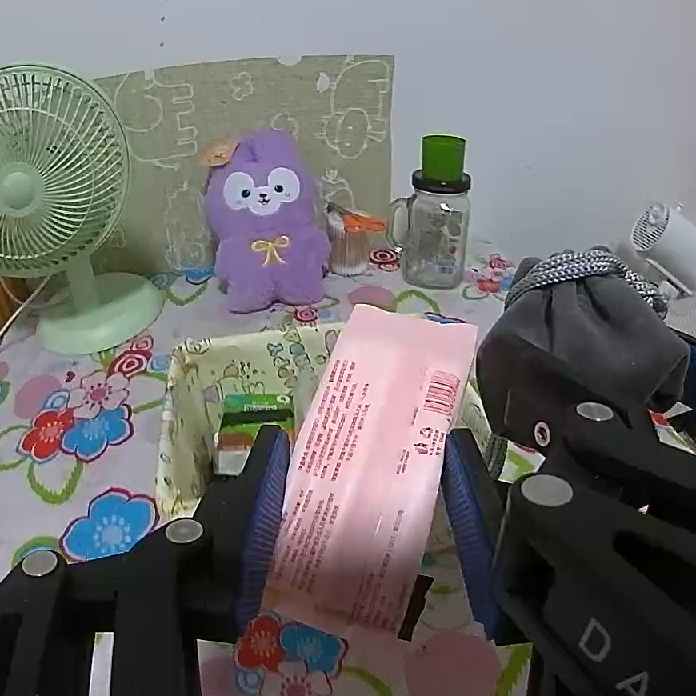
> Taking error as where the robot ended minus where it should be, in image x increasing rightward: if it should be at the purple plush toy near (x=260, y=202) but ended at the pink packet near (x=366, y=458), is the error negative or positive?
positive
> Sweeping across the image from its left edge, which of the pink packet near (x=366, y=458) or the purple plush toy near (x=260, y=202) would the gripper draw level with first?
the purple plush toy
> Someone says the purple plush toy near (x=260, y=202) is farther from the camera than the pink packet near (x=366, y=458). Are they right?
yes
